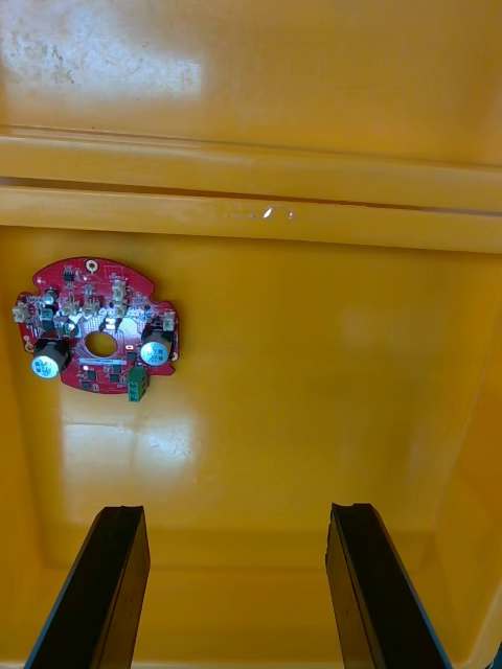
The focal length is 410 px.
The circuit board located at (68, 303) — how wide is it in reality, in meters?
0.090 meters
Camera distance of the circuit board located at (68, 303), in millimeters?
I'd say 226 millimeters.
